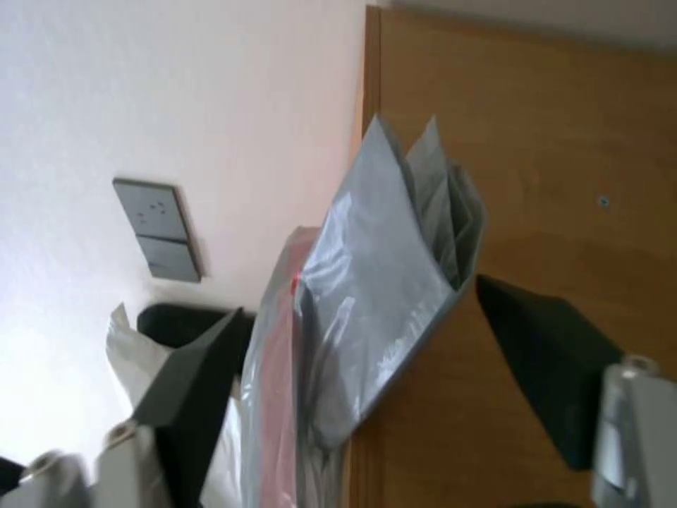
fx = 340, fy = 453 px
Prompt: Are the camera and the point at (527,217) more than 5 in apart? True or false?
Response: true

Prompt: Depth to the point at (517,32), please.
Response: I'd say 29.6 cm.

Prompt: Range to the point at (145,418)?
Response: 8.5 cm.

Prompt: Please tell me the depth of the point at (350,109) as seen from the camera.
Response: Its depth is about 36.8 cm.

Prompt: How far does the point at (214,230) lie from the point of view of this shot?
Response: Roughly 52.1 cm from the viewpoint.

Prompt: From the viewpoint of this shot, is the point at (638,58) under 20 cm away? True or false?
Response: false

